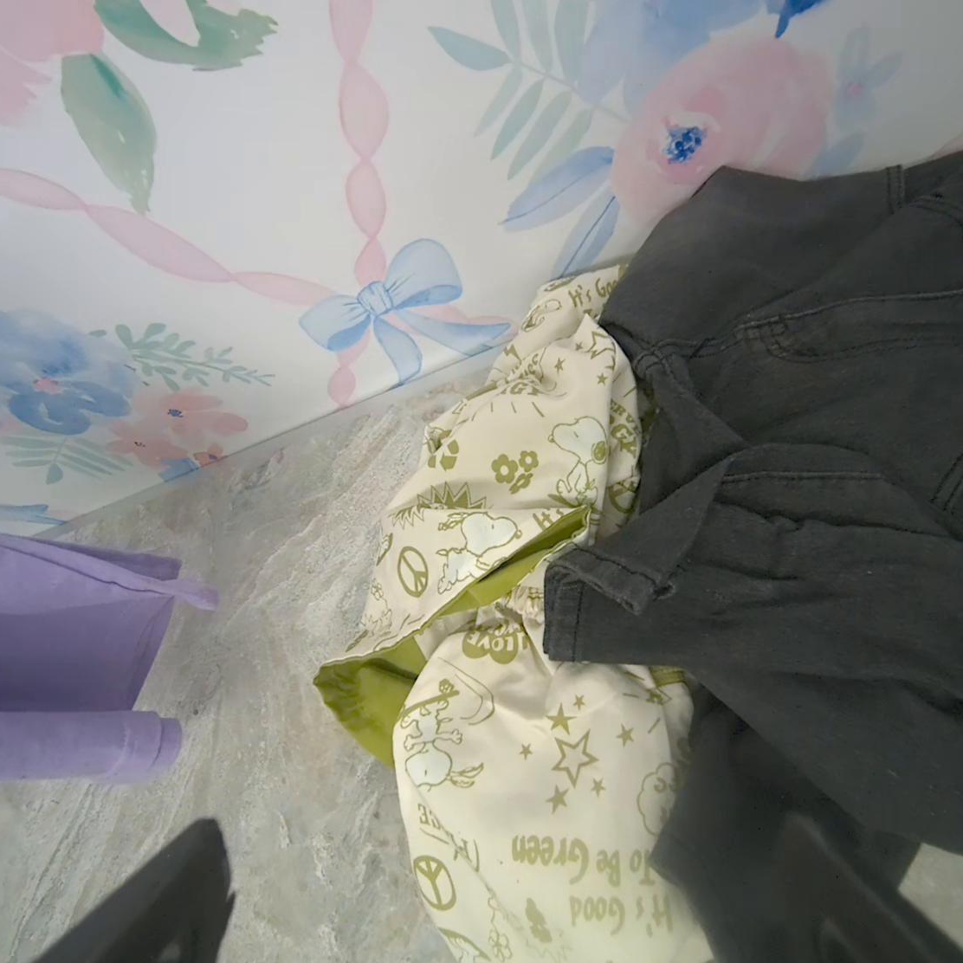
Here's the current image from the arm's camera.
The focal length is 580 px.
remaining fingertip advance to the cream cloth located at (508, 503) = 240 millimetres
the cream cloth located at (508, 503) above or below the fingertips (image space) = above
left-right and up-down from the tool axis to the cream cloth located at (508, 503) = 4 millimetres right, then 55 millimetres down
